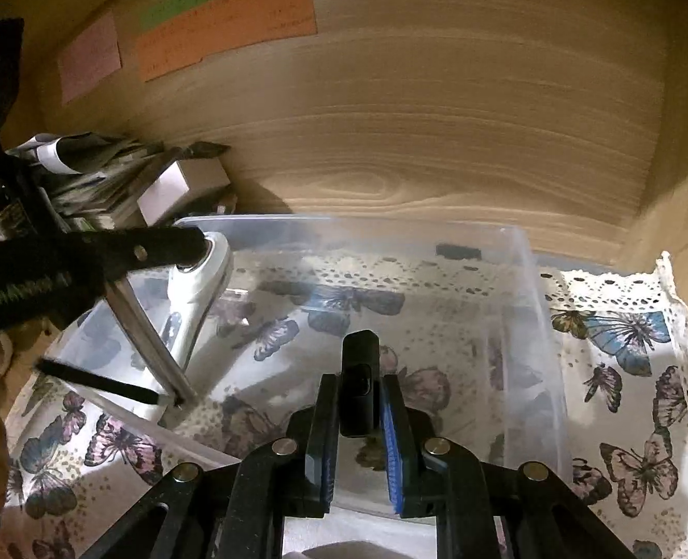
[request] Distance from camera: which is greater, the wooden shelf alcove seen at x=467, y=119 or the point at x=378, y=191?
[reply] The point at x=378, y=191.
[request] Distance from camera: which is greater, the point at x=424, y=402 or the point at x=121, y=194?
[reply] The point at x=121, y=194.
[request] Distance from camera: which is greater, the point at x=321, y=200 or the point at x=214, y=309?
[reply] The point at x=321, y=200.
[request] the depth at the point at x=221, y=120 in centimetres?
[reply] 28.0 cm.
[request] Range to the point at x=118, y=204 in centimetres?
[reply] 25.6 cm.
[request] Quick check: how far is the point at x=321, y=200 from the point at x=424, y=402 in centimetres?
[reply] 22.2 cm.
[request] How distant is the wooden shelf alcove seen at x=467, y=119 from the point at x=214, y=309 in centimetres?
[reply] 26.7 cm.
